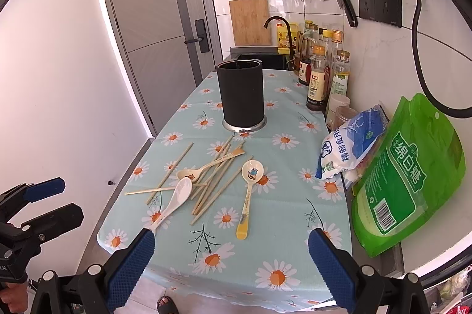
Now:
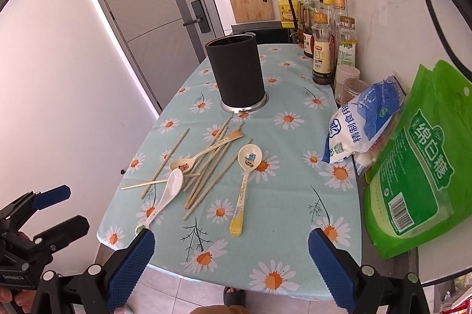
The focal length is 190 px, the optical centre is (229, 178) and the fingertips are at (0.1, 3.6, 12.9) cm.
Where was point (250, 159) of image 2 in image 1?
[252, 173]
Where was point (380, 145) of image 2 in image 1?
[366, 162]
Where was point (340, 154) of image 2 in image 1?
[331, 171]
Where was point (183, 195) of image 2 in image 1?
[189, 202]
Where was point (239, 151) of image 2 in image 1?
[243, 165]
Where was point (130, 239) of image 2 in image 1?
[131, 240]
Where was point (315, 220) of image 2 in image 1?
[310, 226]
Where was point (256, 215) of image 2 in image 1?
[259, 221]
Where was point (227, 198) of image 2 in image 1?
[232, 206]
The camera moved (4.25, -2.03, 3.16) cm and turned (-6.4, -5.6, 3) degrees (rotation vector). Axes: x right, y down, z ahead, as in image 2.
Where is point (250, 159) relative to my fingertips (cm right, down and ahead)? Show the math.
Same point in image 1: (252, 173)
Lens distortion: small
Corrected for the turn = (252, 173) rotated by (6.4, 5.6, -3) degrees = (271, 150)
Shift in x = 271 - 250 = 21 px
Pixels from centre = 271 - 229 = 42 px
Depth = (focal length * move right - pixels from centre * move ahead) / shift = (190 * 4.25 - 42 * 3.16) / 21 = (807.5 - 132.72) / 21 = 674.78 / 21 = 32.1 cm
Right of the camera = (x - centre x) * depth / focal length = (250 - 229) * 32.1 / 190 = 3.5 cm
Down from the camera = (y - centre y) * depth / focal length = (159 - 178) * 32.1 / 190 = -3.2 cm
Offset = (right, down, depth) - fingertips = (3.5, -3.2, 32.1) - (0.1, 3.6, 12.9) = (3.4, -6.8, 19.2) cm
Between the fingers? no
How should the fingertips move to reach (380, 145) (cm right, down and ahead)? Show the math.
Same point in image 1: (366, 162)
Lens distortion: too large to triangulate
Depth by eye ≈ 20.7 cm
Right of the camera ≈ 21.7 cm
Down from the camera ≈ -4.8 cm
Offset = (right, down, depth) - fingertips = (21.7, -4.8, 20.7) - (0.1, 3.6, 12.9) = (21.6, -8.4, 7.8) cm
Between the fingers? no
